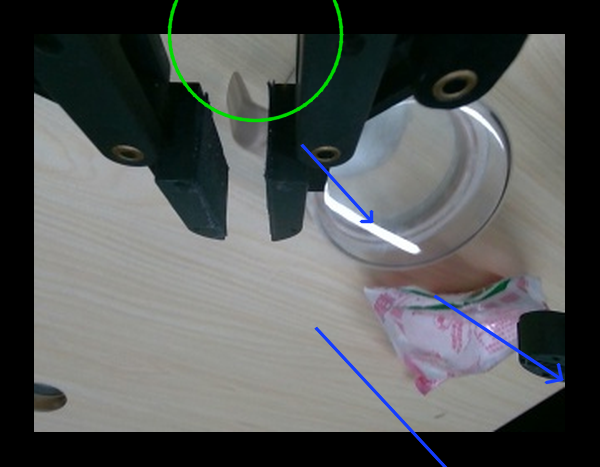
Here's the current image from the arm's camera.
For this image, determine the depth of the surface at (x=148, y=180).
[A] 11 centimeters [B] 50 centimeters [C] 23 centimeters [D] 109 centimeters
C
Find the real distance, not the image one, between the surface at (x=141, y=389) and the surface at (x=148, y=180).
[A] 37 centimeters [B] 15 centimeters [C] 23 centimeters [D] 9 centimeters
C
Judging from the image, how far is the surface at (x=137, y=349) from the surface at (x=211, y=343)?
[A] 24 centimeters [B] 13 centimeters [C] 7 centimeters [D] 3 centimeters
C
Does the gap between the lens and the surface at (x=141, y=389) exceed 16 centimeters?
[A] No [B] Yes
B
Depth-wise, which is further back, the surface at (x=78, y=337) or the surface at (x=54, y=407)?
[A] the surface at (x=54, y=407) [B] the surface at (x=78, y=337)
A
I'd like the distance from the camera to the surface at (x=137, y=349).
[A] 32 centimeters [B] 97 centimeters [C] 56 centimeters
A
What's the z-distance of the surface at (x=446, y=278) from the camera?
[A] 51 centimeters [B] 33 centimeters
B
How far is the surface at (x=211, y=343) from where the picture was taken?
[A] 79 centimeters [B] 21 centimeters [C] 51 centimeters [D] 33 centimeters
D
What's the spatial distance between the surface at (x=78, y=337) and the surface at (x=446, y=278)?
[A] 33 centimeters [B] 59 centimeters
A
